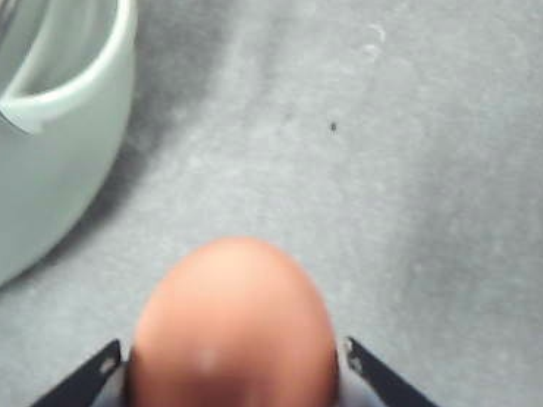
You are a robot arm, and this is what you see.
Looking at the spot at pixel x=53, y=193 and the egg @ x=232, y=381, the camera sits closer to the egg @ x=232, y=381.
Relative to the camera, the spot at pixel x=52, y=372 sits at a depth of 0.32 m.
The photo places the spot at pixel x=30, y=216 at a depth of 0.29 m.
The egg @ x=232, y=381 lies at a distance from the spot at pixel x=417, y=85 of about 0.27 m.
